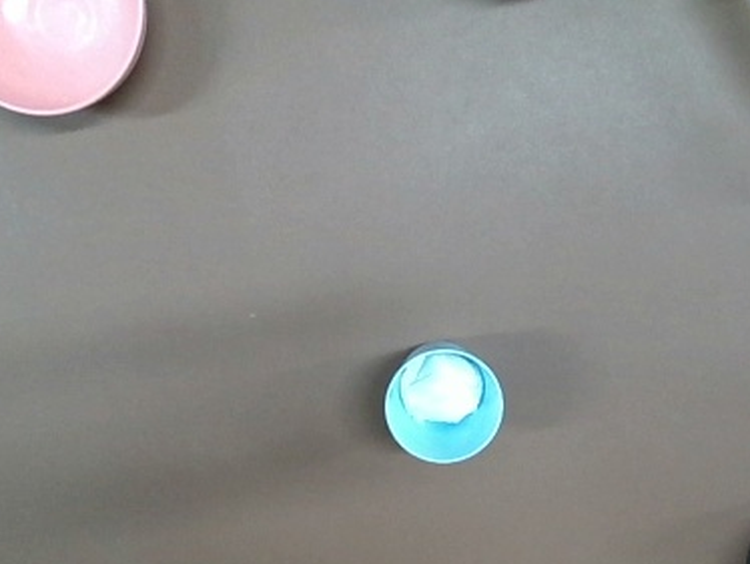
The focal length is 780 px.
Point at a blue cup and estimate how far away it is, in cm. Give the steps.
Position in the image: (438, 438)
Opposite edges: (395, 373), (492, 438)
Span in the image = √((492 − 395)² + (438 − 373)²) = 117 px
Real span ≈ 8.3 cm
Depth = focal length × real span / span in the image = 780 × 8.3 / 117 = 55.3 cm
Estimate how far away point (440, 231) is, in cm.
55.7
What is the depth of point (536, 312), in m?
0.573
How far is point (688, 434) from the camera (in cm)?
59.7
